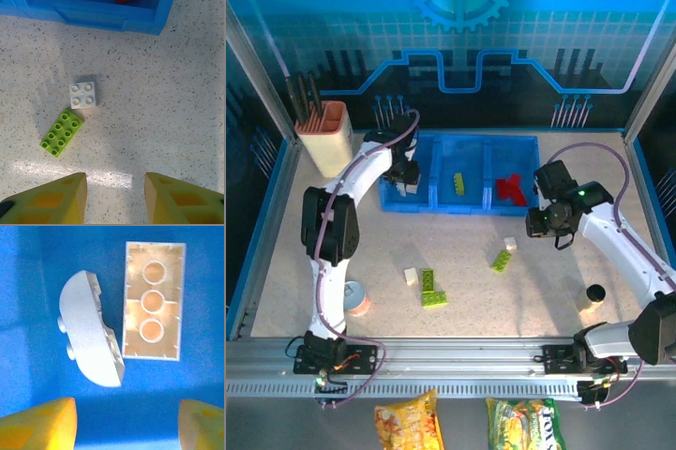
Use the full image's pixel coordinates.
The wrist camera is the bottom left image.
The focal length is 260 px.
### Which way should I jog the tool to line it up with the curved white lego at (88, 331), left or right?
left

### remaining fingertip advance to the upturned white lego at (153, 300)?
6.5 centimetres

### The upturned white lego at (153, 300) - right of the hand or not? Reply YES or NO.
YES

